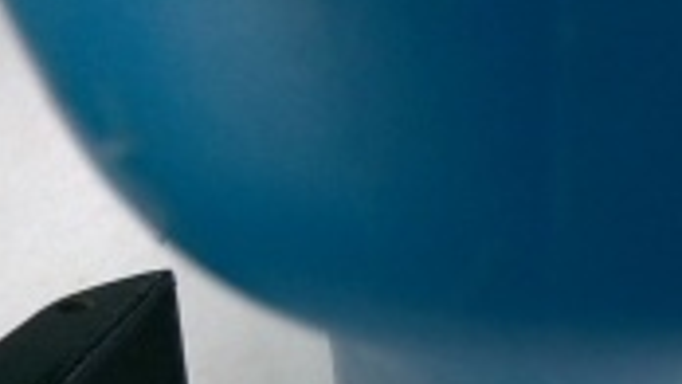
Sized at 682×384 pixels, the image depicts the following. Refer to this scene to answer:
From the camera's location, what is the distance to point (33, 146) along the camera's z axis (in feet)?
0.809

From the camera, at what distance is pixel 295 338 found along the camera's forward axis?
7.52 inches

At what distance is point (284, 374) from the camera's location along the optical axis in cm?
18.6

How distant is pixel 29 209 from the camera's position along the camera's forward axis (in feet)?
0.761

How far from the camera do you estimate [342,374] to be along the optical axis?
0.181m

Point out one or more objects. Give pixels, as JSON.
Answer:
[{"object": "bottle", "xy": [621, 80]}]

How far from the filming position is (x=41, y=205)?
23.2 centimetres

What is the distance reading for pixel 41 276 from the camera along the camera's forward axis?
0.217 metres

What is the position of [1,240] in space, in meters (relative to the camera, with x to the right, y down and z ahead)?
(-0.081, 0.013, 0.227)

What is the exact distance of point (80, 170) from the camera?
9.35 inches
